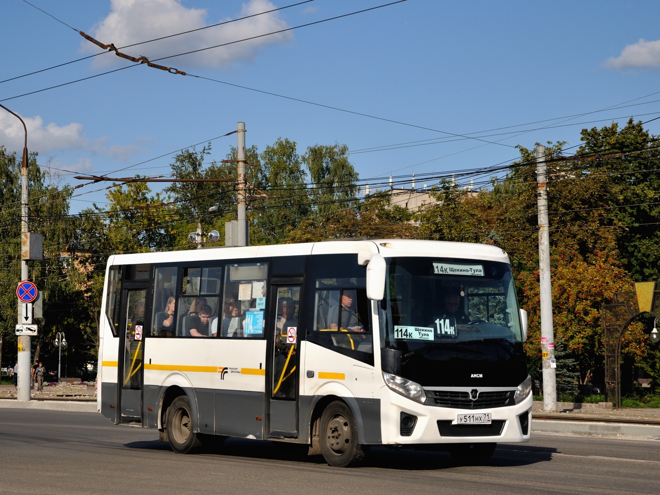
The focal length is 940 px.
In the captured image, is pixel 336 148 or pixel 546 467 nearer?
pixel 546 467

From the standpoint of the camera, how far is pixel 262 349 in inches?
534

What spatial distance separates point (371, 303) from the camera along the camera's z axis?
474 inches

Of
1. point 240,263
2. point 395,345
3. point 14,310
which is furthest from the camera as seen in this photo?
point 14,310

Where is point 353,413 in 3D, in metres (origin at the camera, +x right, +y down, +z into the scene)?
(0.31, 2.13, 12.02)

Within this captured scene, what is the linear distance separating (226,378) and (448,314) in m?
3.84

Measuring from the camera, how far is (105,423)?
2282 centimetres

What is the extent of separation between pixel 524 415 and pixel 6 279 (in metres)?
59.4

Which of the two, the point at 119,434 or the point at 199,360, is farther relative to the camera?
the point at 119,434

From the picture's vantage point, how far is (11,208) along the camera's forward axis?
68.6 meters

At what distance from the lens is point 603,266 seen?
40.4m

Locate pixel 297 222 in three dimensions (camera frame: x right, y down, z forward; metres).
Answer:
(-2.43, -1.93, 70.70)

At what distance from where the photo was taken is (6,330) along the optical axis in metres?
69.6

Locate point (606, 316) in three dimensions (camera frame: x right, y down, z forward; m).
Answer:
(9.84, 2.44, 33.31)

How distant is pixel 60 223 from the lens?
2567 inches

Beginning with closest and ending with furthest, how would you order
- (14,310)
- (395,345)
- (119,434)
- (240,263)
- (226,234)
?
(395,345) < (240,263) < (119,434) < (226,234) < (14,310)

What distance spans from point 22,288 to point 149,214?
34.4 meters

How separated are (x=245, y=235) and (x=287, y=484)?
55.2 feet

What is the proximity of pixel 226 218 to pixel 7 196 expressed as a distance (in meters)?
16.5

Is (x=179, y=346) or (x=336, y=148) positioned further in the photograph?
(x=336, y=148)

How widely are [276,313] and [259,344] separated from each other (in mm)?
543

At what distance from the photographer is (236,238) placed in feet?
91.5

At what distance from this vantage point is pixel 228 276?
1449 cm
